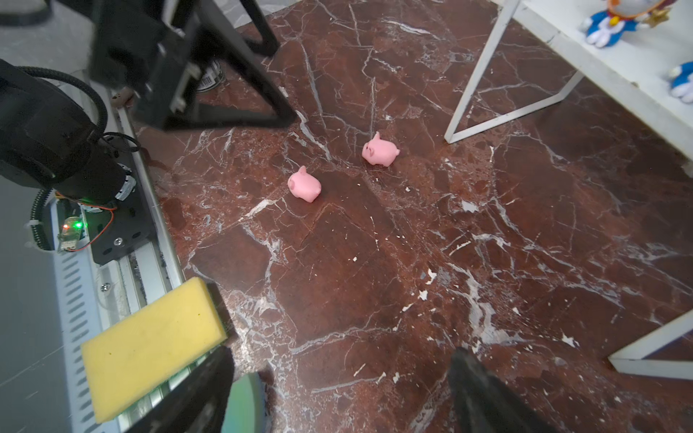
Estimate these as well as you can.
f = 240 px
measured depth of the pig @ (381,151): 13 inches
the yellow sponge distance from lens: 9 inches
the yellow sponge est. width: 3 inches
direct distance the pig @ (381,151)–the yellow sponge @ (160,339): 12 inches
